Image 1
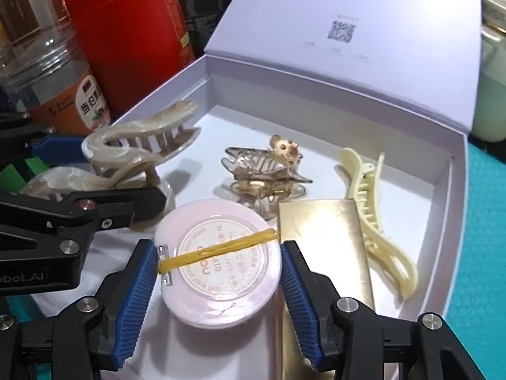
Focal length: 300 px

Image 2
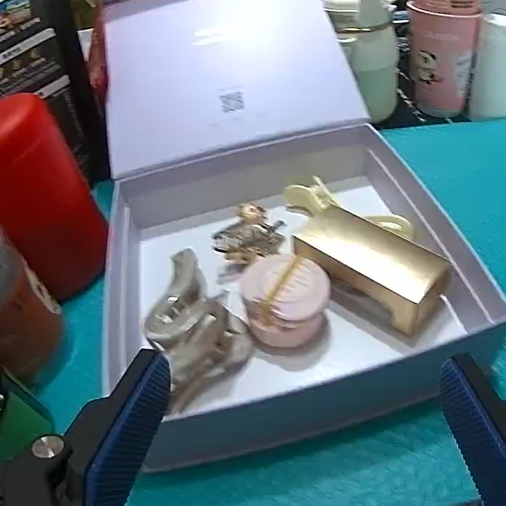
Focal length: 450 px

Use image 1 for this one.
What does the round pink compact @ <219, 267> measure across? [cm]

Edge to edge, the round pink compact @ <219, 267> spans 4.7 centimetres.

